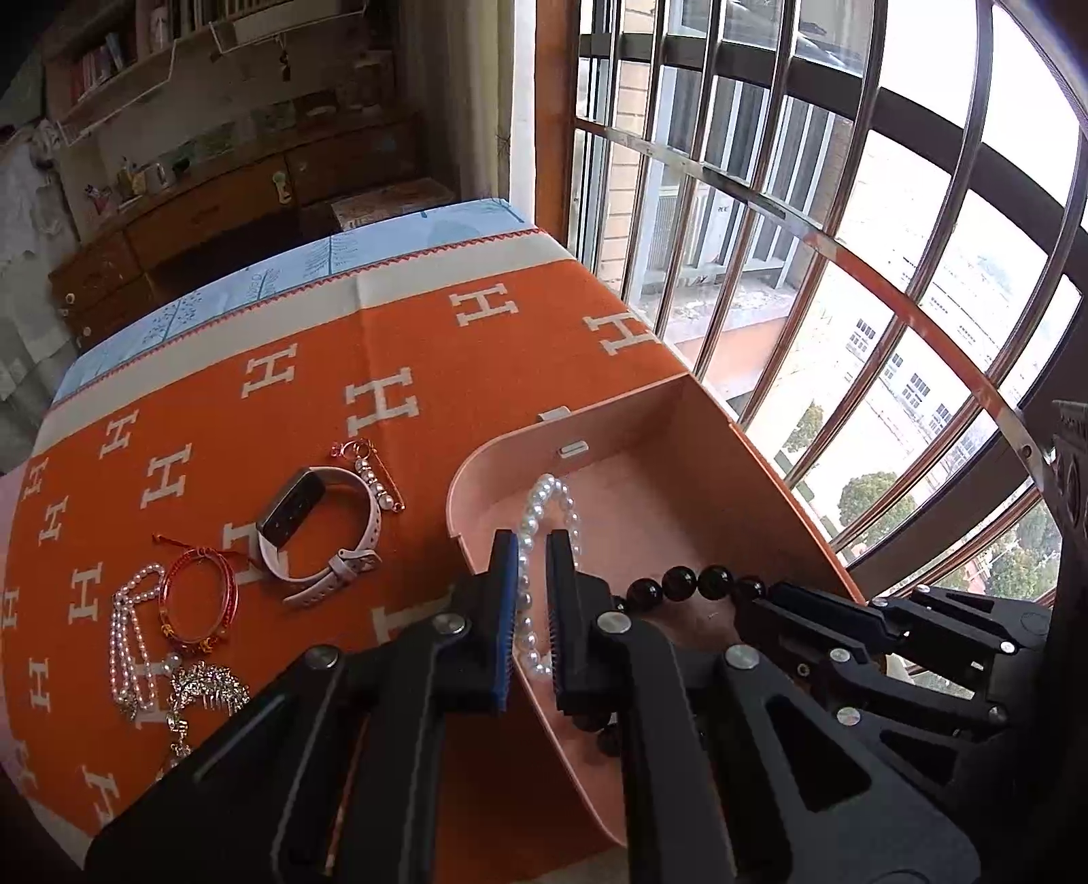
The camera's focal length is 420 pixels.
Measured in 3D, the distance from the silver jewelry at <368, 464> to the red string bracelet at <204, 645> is 14 cm.
